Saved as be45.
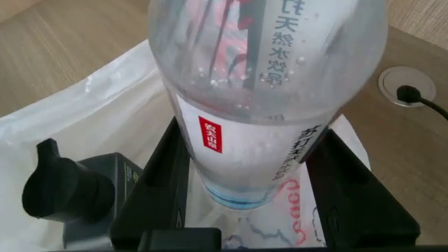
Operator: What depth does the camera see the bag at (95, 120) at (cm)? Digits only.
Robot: 22.4
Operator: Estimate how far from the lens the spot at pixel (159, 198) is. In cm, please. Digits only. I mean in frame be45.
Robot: 7.4
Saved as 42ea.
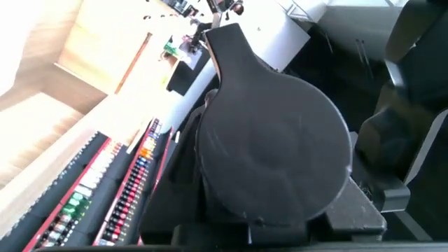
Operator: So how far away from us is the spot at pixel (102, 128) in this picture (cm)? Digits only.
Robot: 104.4
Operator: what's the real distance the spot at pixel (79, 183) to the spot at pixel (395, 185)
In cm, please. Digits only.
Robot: 93.4
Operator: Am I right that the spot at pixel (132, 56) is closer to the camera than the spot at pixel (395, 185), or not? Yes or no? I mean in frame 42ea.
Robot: No
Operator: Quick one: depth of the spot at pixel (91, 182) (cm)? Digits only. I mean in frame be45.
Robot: 12.6
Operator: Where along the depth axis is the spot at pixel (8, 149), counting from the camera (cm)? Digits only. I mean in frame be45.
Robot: 19.7
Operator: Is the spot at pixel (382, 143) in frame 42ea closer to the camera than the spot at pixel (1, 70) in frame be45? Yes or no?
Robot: Yes
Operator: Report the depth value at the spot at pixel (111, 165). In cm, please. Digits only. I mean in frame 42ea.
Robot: 97.8
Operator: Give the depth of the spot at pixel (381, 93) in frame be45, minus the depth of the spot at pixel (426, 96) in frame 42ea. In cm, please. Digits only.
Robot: 8.1
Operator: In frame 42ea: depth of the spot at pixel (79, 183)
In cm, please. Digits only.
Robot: 82.2
